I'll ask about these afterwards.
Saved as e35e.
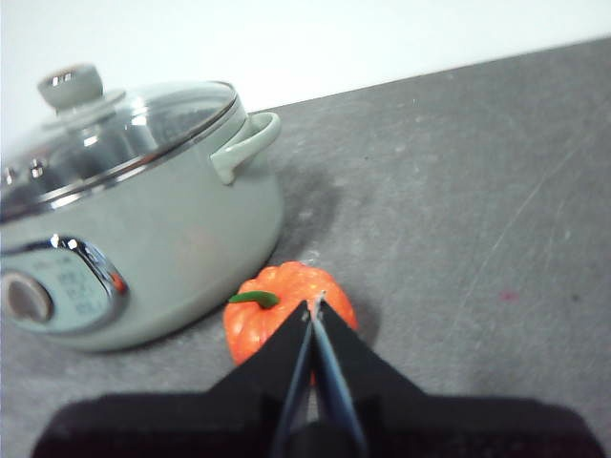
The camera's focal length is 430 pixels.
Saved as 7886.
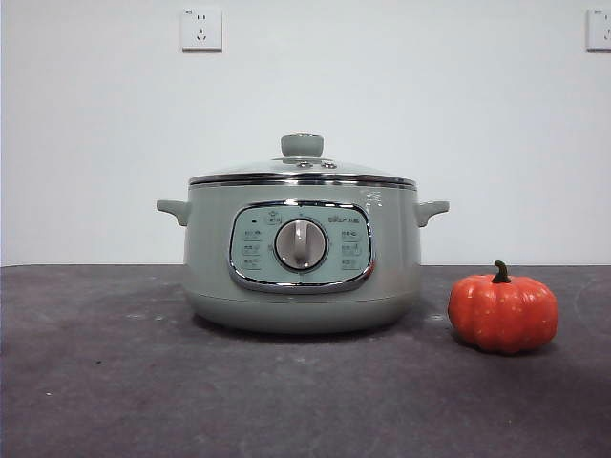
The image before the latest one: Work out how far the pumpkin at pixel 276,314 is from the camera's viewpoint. Roughly 0.250 m.
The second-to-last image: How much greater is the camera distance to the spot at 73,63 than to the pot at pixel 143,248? Roughly 0.567 m.
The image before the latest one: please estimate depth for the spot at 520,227 Roughly 0.331 m.
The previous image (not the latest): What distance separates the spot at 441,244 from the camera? Roughly 0.341 m.
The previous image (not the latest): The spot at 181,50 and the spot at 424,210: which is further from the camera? The spot at 181,50.
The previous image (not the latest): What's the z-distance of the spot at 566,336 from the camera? Roughly 0.244 m.
